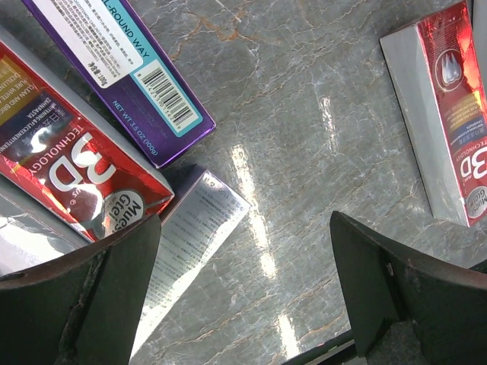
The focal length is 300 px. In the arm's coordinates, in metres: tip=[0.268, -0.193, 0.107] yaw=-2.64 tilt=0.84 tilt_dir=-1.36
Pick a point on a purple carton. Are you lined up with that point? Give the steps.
Purple carton: at (107, 42)
Where the gripper would land if lowered straight down: (220, 203)
Gap right in the image: about -0.066 m
Gap up in the image: about 0.099 m
Image right, in the arm's axes = (cos(yaw), sin(yaw)) = (cos(-2.64), sin(-2.64)) = (-0.877, -0.481)
Image up, in the arm's axes = (-sin(yaw), cos(yaw)) = (0.481, -0.877)
Move = gap right * image right + gap up * image up = -0.066 * (-0.877, -0.481) + 0.099 * (0.481, -0.877) = (0.106, -0.055) m
Goal = tip + move = (0.268, -0.193) + (0.106, -0.055) = (0.374, -0.248) m
Distance to move = sqrt(0.106^2 + (-0.055)^2) = 0.119 m
Lined up (within 0.02 m)? 0.119 >= 0.02, so no
